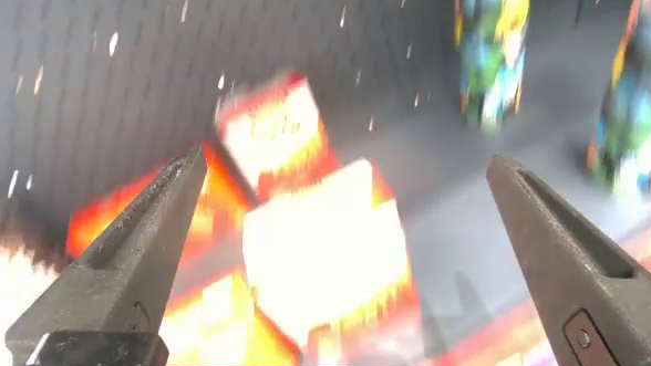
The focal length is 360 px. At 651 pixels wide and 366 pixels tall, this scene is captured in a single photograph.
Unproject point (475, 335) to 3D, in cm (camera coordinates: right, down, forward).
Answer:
(12.0, 12.2, 29.1)

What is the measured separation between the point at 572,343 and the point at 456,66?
0.490 meters

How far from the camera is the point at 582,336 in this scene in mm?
72

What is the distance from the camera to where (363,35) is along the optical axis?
1.430 ft

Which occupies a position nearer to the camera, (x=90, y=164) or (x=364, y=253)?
(x=364, y=253)

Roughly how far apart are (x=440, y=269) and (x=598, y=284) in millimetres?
282

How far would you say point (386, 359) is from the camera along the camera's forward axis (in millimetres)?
296

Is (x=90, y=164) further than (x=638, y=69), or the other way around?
(x=90, y=164)

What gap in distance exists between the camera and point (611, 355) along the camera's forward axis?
2.56 inches

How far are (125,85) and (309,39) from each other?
0.203m

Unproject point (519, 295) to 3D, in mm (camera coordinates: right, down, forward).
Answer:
(161, 94, 303)

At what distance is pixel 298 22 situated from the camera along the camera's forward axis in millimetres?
399

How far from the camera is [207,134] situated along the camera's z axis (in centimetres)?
43.5

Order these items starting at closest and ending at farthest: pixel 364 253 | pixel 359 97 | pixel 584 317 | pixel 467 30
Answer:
pixel 584 317 < pixel 364 253 < pixel 467 30 < pixel 359 97

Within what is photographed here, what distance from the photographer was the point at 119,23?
33.2cm

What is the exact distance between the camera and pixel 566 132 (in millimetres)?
410

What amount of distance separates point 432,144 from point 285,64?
20.3 centimetres

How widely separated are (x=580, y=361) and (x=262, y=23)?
392 mm

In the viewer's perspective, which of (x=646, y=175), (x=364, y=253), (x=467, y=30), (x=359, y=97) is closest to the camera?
(x=364, y=253)

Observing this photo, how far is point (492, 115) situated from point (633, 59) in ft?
0.589

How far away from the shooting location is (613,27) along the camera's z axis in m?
0.521

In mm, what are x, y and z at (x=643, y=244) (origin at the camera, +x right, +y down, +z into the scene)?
(263, 51, 304)

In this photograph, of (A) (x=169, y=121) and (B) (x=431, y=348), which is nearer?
(B) (x=431, y=348)
